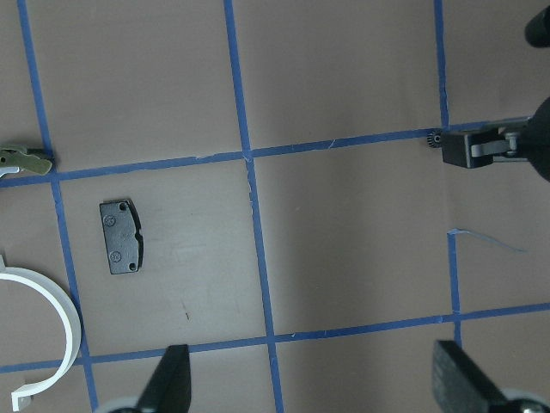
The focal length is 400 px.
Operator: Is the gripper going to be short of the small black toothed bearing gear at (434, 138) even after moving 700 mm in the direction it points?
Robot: No.
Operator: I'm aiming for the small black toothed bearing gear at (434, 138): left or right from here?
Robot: Right.
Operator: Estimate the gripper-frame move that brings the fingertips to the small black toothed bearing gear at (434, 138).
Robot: 173 mm right / 105 mm up / 333 mm forward.
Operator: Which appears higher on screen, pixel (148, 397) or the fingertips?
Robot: The fingertips.
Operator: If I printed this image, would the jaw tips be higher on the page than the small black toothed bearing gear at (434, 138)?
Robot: No.
